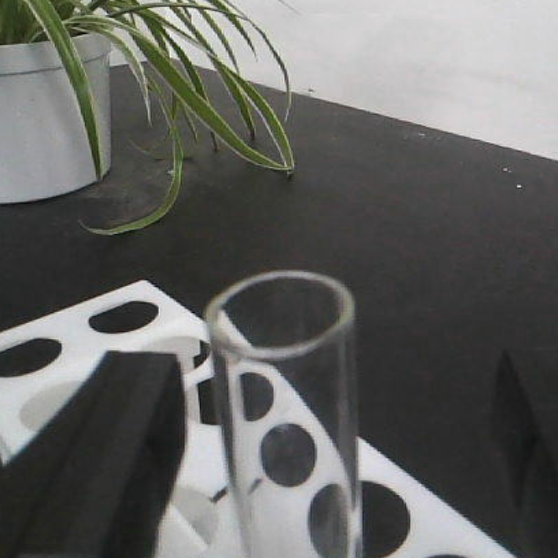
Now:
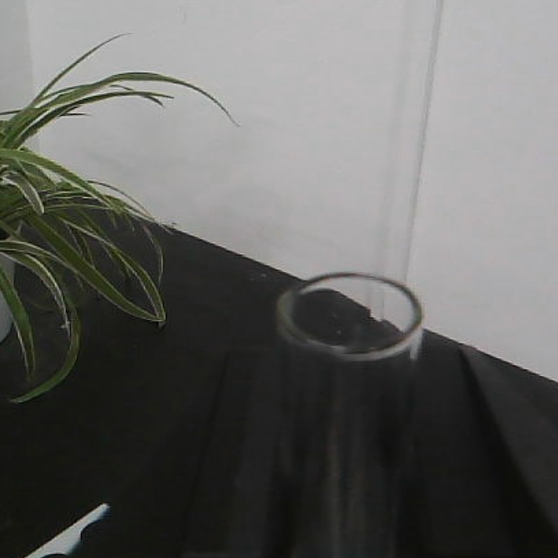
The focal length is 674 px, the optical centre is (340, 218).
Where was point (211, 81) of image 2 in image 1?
out of view
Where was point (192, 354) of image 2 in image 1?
[326, 203]
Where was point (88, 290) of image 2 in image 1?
[204, 141]
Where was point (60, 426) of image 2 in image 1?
[147, 263]
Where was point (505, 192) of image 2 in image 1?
out of view
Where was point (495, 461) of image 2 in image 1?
on the gripper
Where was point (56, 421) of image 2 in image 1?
[143, 259]
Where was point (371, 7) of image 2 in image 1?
out of view
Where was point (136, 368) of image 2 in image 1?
[253, 213]
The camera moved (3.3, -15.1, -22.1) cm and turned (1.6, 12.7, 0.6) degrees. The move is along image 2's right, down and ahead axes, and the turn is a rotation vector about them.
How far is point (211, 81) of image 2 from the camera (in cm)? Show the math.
In image 1: out of view, so can't triangulate
Estimated depth ≈ 95.1 cm
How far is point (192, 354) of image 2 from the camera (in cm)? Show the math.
In image 1: (326, 203)
Lens distortion: small
With the camera's turn undone = (326, 203) rotated by (-1.6, -12.7, -0.6) degrees = (173, 223)
Disparity in y = 223 - 354 = -131 px
Pixels from centre = 223 - 218 = 5 px
Depth = (focal length * move down - pixels from centre * move ahead) / disparity = (674 * (-15.1) - 5 * (-22.1)) / (-131) = (-10177.4 - (-110.5)) / (-131) = -10066.9 / (-131) = 76.8 cm
